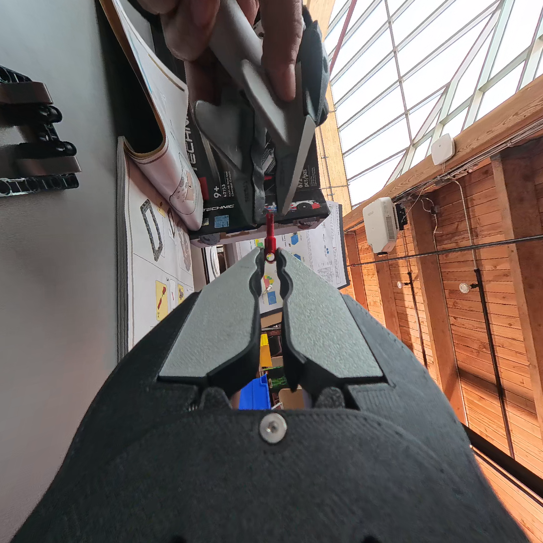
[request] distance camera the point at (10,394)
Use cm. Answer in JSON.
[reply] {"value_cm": 9.6}
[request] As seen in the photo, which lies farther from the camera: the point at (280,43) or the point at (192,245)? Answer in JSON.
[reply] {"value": "point at (192,245)"}
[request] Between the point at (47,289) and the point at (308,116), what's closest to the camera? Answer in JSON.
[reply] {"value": "point at (47,289)"}
